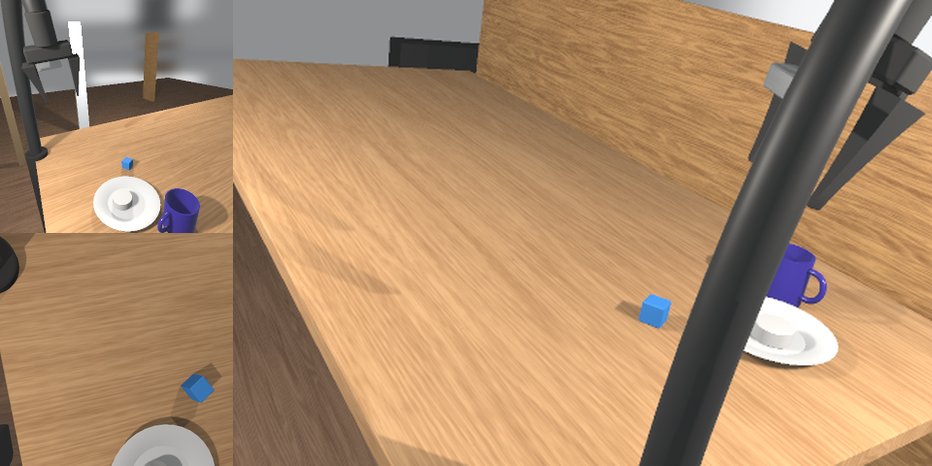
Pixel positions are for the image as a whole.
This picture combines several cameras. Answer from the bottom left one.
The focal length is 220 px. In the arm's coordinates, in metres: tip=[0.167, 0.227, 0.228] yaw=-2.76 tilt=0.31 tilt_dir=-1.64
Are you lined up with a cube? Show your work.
Cube: pixel (197, 387)
Where the gripper would land: (79, 369)
Offset right in the image ~ 0.191 m
Offset up in the image ~ -0.039 m
Image right, in the arm's axes = (cos(yaw), sin(yaw)) = (cos(-2.76), sin(-2.76)) = (-0.928, -0.372)
Image up, in the arm's axes = (-sin(yaw), cos(yaw)) = (0.372, -0.928)
Move = offset right * image right + offset up * image up = 0.191 * (-0.928, -0.372) + (-0.039) * (0.372, -0.928) = (-0.192, -0.035) m
Target = tip + move = (0.167, 0.227) + (-0.192, -0.035) = (-0.025, 0.192) m
Distance to move = sqrt((-0.192)**2 + (-0.035)**2) = 0.195 m
Lined up (within 0.02 m)? 0.195 >= 0.02, so no
